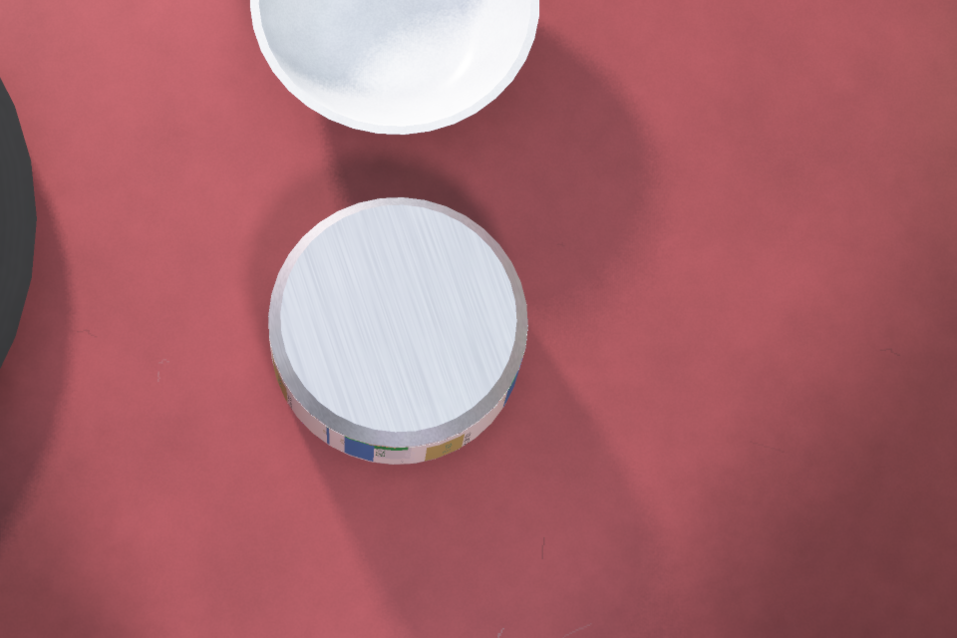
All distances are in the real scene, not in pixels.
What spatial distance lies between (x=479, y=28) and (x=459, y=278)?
10.5 centimetres

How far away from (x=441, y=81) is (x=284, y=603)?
0.191 metres

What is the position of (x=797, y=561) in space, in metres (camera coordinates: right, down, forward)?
(0.107, 0.081, 0.752)

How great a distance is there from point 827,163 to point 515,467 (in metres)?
0.157

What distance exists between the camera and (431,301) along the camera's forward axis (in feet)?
2.405

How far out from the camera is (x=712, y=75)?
799mm

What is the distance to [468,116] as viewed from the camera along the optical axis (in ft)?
2.484

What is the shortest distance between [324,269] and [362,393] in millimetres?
43

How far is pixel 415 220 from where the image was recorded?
2.429ft

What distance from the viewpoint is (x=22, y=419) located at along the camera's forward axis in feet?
2.461

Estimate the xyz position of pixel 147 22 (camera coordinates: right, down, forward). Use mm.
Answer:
(-117, -105, 792)

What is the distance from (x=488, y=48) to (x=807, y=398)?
16.4 cm

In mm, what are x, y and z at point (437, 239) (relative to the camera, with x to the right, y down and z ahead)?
(-14, -26, 739)

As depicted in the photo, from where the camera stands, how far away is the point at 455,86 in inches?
30.86

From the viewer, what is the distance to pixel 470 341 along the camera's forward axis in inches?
28.74

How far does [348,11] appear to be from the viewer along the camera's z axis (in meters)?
0.793

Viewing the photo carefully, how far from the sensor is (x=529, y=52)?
0.797m

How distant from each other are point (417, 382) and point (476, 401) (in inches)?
0.79
